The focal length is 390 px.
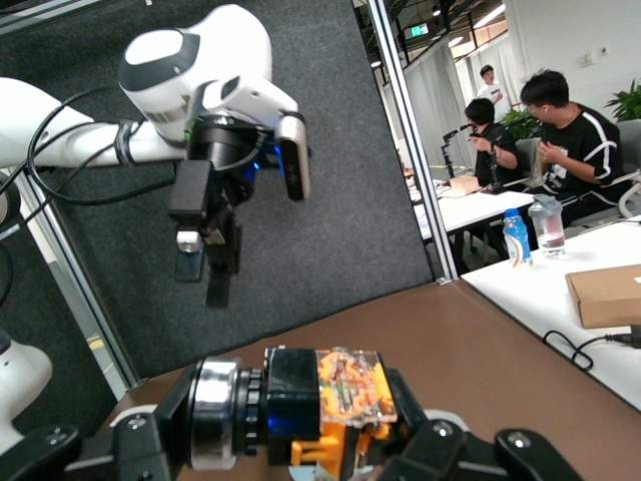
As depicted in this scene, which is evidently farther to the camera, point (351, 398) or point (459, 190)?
point (459, 190)

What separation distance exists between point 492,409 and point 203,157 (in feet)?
2.27

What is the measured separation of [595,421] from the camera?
0.63 metres

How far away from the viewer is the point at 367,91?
1312 millimetres

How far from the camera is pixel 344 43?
1.29 meters

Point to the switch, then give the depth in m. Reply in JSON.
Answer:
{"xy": [322, 401], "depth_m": 0.123}

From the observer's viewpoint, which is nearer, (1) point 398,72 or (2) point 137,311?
(1) point 398,72

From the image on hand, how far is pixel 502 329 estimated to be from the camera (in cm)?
96.2

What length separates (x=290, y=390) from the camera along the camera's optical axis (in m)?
0.12

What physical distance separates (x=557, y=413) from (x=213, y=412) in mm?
749

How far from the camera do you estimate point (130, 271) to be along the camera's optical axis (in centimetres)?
134.0

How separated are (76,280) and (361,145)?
1.04 meters

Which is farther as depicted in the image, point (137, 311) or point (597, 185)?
point (597, 185)

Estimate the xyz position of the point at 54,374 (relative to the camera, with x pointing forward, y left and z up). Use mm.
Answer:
(1127, 788, -387)

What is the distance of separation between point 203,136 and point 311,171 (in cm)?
99.0

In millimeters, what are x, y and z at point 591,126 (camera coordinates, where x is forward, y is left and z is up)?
(2278, -1594, 687)

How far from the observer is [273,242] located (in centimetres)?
135.5

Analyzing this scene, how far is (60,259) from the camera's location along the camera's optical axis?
1227 mm
